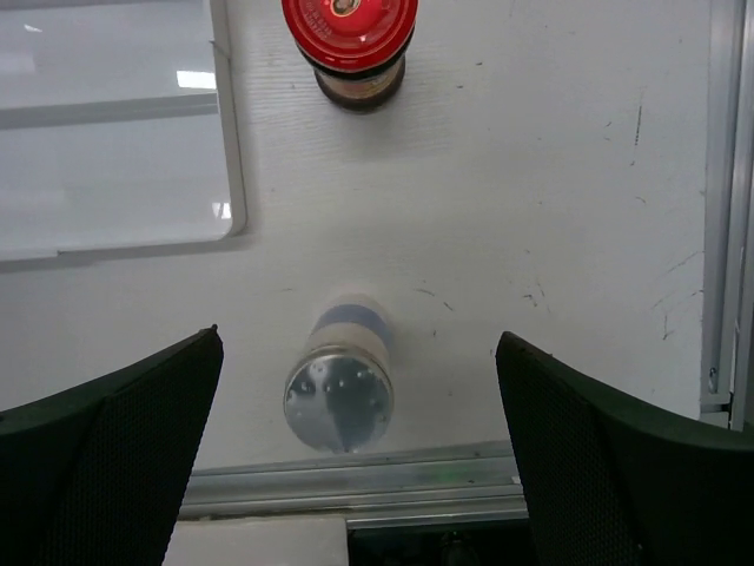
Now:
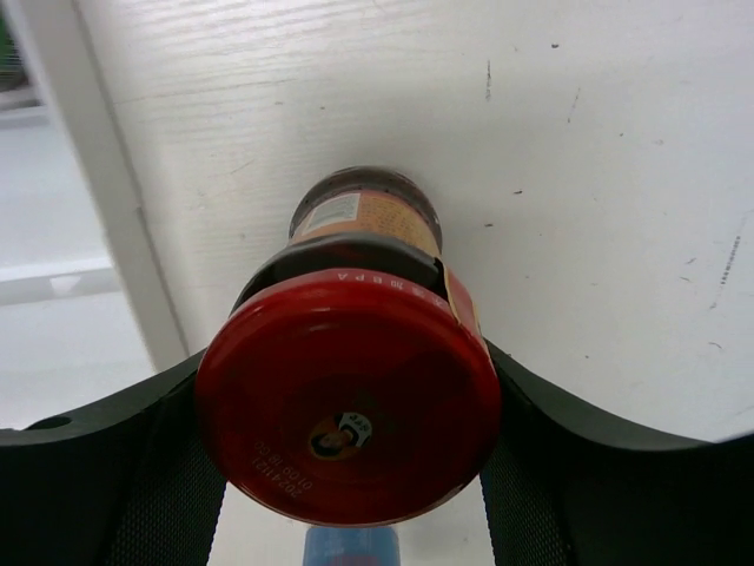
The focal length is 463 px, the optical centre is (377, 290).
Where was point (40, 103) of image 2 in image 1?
out of view
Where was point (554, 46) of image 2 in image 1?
out of view
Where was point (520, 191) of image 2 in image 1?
[480, 64]
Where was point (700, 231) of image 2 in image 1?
[612, 102]
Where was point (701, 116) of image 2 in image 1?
[598, 17]
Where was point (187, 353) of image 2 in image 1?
[241, 177]
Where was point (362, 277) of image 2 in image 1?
out of view
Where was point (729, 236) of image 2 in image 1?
[634, 107]
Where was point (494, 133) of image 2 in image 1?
[461, 23]
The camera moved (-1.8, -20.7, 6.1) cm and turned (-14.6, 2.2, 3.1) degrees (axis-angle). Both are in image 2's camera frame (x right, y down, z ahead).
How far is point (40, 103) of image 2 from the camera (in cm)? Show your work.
Match in image 1: out of view, so can't triangulate
Depth by eye ≈ 20.0 cm
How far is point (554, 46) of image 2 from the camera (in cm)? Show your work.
Match in image 1: out of view, so can't triangulate
Depth by eye ≈ 20.7 cm
